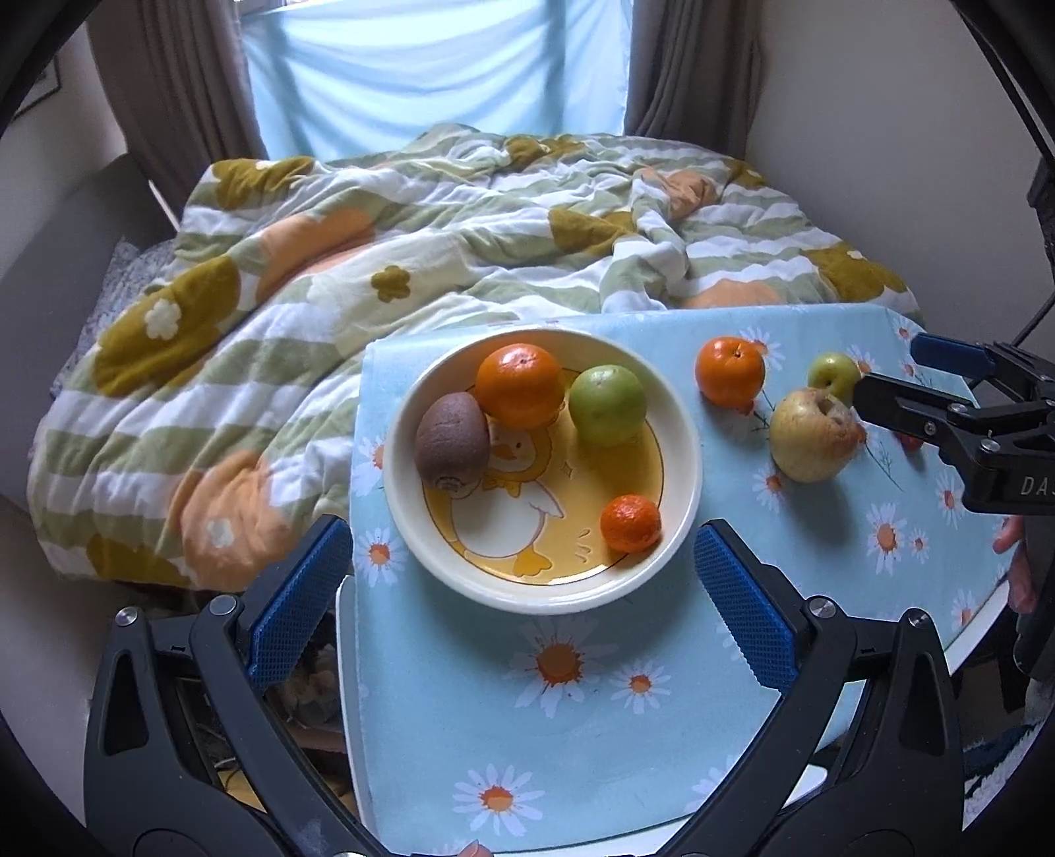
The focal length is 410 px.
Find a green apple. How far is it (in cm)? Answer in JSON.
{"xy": [606, 397], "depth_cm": 24.6}
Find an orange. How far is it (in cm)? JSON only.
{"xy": [518, 379], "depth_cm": 25.2}
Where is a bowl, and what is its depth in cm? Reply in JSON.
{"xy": [521, 546], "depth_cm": 23.8}
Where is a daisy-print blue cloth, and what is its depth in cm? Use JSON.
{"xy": [514, 733], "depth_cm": 17.7}
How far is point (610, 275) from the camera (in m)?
0.571
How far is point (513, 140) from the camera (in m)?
0.988
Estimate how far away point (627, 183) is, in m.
0.826
